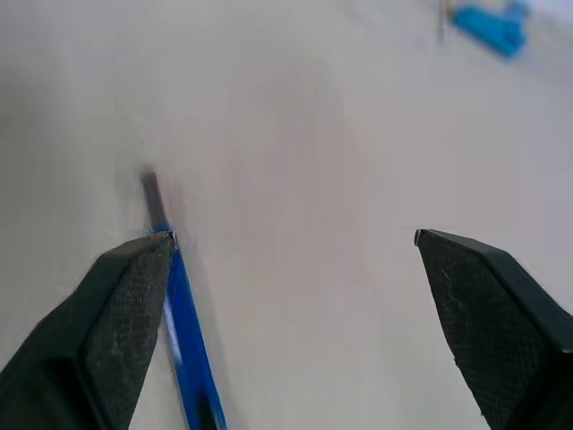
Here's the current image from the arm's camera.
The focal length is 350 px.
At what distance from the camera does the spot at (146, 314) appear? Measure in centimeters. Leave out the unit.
8.1
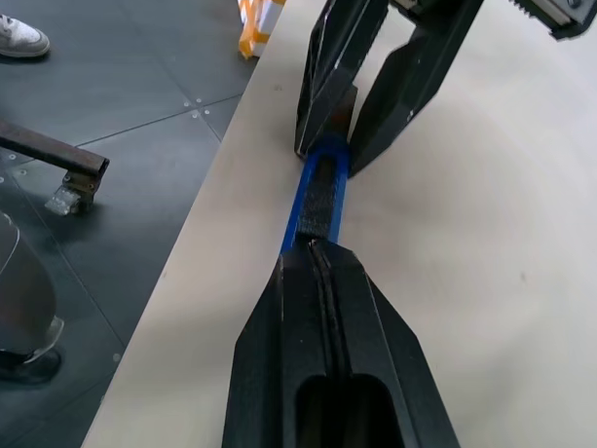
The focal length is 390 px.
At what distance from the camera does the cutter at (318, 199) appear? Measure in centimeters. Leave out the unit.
10.9
